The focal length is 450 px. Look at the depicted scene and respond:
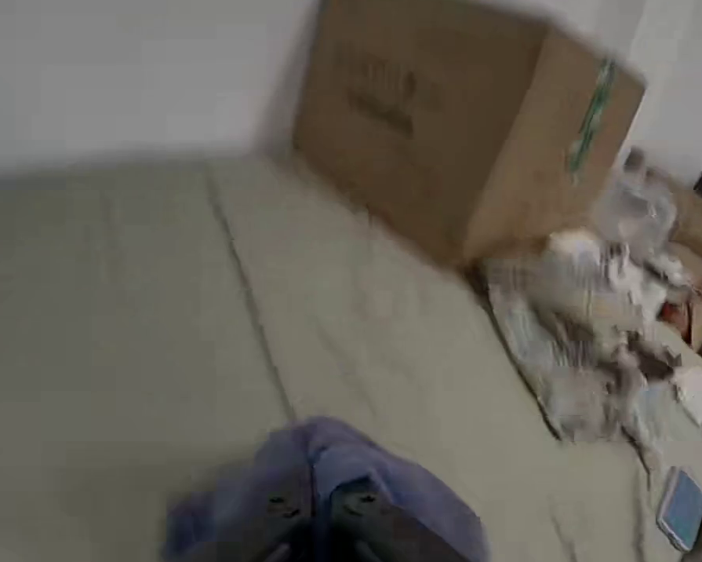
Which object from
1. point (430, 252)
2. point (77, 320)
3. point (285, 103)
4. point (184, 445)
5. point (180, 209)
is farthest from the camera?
point (285, 103)

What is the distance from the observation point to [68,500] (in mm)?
295

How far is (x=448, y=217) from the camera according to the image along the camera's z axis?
77.6 centimetres

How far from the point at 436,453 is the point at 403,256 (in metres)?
0.410

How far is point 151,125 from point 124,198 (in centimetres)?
27.4

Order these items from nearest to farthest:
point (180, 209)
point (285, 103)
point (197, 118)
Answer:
1. point (180, 209)
2. point (197, 118)
3. point (285, 103)

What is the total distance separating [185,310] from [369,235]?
40.0cm

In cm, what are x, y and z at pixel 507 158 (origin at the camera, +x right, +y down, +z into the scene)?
(25.8, -20.0, 68.7)

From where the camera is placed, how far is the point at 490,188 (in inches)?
28.11

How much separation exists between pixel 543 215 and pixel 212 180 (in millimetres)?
689

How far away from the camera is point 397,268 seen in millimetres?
758

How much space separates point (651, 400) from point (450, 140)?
0.562 meters

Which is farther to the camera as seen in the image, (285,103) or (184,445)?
(285,103)

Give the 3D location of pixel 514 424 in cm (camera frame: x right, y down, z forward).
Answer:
(21.1, 18.0, 52.7)

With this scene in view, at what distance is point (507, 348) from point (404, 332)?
0.174 m

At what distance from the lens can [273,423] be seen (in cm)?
43.2

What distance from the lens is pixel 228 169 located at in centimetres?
91.1

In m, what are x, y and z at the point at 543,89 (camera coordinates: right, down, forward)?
(0.311, -0.305, 0.632)

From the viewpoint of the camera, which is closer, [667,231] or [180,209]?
[180,209]

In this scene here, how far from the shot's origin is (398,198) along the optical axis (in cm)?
86.3

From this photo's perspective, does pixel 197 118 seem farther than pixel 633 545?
Yes

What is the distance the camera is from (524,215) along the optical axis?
83.4 cm

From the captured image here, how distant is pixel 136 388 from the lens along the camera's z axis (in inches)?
16.32
